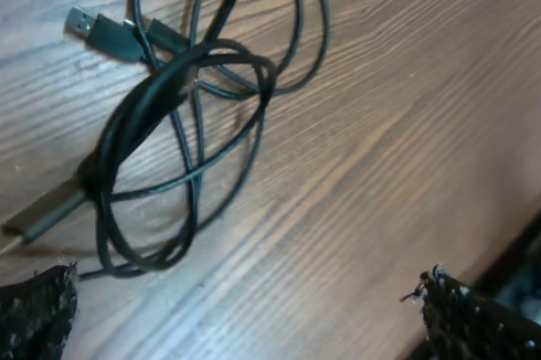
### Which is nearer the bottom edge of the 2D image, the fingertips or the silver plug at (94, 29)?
The fingertips are closer to the bottom edge than the silver plug at (94, 29).

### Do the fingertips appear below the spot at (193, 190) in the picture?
Yes.

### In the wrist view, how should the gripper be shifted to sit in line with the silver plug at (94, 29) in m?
The offset is 0.088 m to the left and 0.051 m up.

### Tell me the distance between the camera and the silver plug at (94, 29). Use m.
Depth: 0.196 m.

